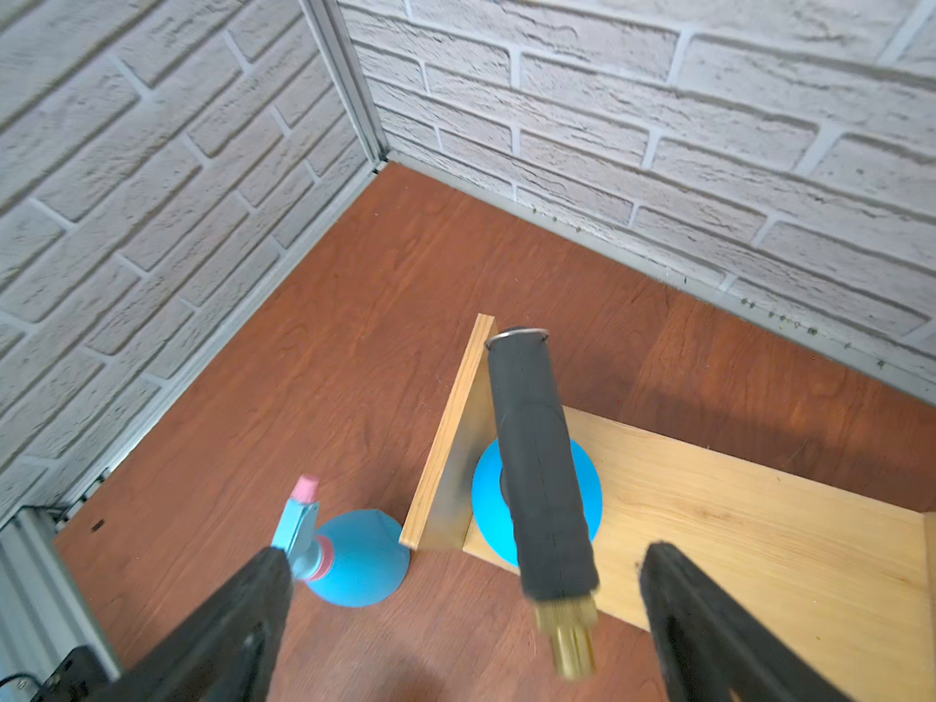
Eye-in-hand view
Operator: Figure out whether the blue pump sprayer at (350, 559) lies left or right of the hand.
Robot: left
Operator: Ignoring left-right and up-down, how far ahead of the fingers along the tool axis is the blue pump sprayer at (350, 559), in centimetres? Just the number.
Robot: 16
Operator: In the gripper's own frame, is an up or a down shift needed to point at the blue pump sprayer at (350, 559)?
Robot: down
